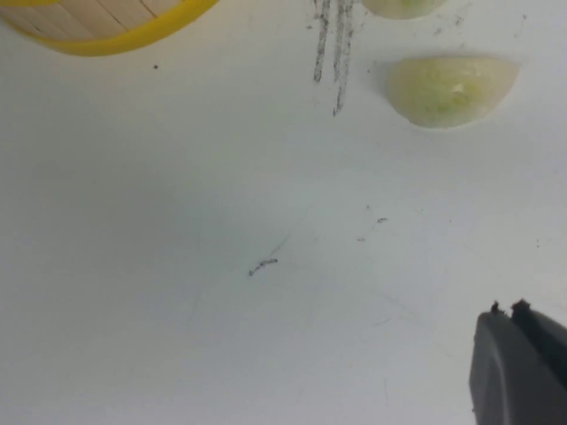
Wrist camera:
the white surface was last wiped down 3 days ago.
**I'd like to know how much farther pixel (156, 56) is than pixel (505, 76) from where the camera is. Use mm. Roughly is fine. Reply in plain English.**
Along the depth axis, pixel (156, 56) lies beyond pixel (505, 76) by 66 mm.

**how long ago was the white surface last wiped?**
3 days ago

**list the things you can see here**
two pale green pieces, part of a yellow-rimmed round item, a dark gripper tip and a white surface with black marks.

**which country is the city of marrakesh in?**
marrakesh is in morocco.

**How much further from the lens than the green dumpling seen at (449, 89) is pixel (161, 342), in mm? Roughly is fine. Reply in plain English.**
From the camera, pixel (161, 342) is more distant than the green dumpling seen at (449, 89) by 35 mm.

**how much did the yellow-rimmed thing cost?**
i can't tell its price from a photo.

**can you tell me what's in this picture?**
it's a view down onto a scuffed white surface with a couple of pale green, dumpling-like pieces at the upper right, part of a yellow-rimmed round item at the upper left, and a dark gripper tip at the lower right.

